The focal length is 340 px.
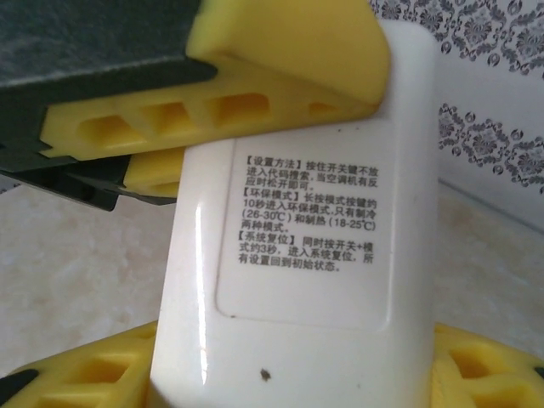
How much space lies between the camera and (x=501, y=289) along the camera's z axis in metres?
0.377

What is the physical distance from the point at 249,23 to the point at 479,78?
477mm

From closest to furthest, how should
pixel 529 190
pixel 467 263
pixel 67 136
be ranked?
pixel 67 136
pixel 467 263
pixel 529 190

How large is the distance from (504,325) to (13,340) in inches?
21.40

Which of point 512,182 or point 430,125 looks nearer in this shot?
point 430,125

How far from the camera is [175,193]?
0.317 feet

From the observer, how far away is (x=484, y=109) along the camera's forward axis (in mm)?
429

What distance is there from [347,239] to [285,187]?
1.5 centimetres

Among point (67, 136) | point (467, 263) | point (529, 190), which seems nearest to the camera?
point (67, 136)

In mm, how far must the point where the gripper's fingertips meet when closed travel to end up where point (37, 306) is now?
436

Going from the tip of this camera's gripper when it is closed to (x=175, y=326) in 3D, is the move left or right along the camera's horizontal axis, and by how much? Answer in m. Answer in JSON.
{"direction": "left", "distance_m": 0.019}

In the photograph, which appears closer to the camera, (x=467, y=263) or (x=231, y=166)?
(x=231, y=166)

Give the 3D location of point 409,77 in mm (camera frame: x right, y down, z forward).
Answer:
(28, -26, 67)

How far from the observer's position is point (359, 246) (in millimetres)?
63

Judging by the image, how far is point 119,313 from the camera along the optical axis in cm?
39.3

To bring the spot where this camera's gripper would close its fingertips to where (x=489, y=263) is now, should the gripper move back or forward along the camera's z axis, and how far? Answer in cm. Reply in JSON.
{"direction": "forward", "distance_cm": 30.9}

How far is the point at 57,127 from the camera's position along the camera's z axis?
0.172 ft

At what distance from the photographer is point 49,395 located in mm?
56

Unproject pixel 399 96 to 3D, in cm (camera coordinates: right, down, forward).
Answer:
(2.6, -2.2, 6.7)

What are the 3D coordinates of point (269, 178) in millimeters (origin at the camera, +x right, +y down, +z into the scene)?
(-1, -6, 65)

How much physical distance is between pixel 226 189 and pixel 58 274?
47.4cm

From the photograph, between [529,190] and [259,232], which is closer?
[259,232]

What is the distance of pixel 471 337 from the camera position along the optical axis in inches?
2.85

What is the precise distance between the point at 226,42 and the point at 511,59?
0.464 meters

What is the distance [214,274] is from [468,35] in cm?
47.5

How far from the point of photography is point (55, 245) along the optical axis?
476 mm

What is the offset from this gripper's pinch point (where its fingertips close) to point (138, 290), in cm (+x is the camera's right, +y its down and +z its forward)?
(-16.6, 6.7, 32.0)
